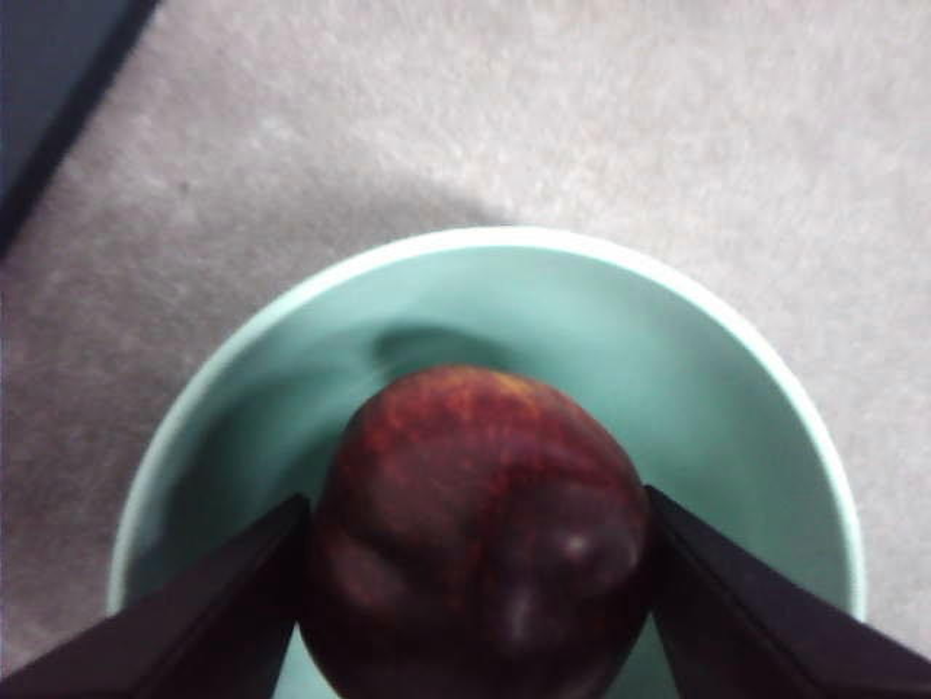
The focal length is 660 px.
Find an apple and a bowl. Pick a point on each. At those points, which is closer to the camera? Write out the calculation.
Apple: pixel (476, 545), depth ≈ 9.0 cm
Bowl: pixel (573, 312), depth ≈ 13.7 cm
Depths: 9.0 < 13.7
Answer: apple
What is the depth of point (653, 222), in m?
0.173
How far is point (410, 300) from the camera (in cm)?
13.1
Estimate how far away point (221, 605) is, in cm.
8.7
